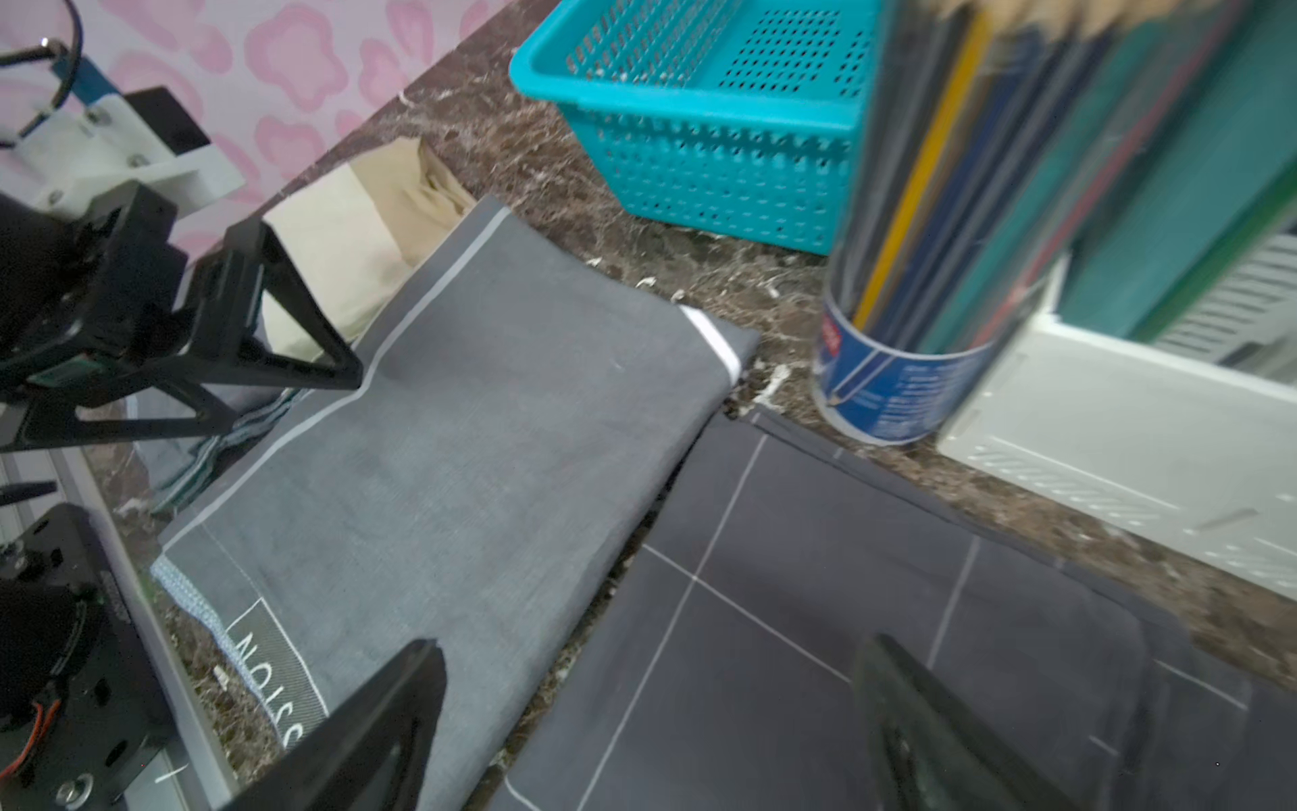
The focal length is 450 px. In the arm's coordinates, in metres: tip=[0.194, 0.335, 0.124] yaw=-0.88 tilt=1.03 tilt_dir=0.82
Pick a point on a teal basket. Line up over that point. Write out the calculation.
Teal basket: pixel (709, 96)
Spot straight below the gripper: (697, 687)
Error right in the image ~ 0.028 m
Error up in the image ~ 0.208 m
Image right, in the arm's axes = (cos(yaw), sin(yaw)) = (cos(-0.88), sin(-0.88)) = (0.637, -0.771)
Image up, in the arm's axes = (-sin(yaw), cos(yaw)) = (0.771, 0.637)
Move = error right * image right + error up * image up = 0.028 * (0.637, -0.771) + 0.208 * (0.771, 0.637) = (0.178, 0.111) m
New position = tip + move = (0.194, 0.335) + (0.178, 0.111) = (0.372, 0.446) m
Distance to move = sqrt(0.178**2 + 0.111**2) = 0.210 m
Already lined up (within 0.02 m)? 0.210 >= 0.02, so no
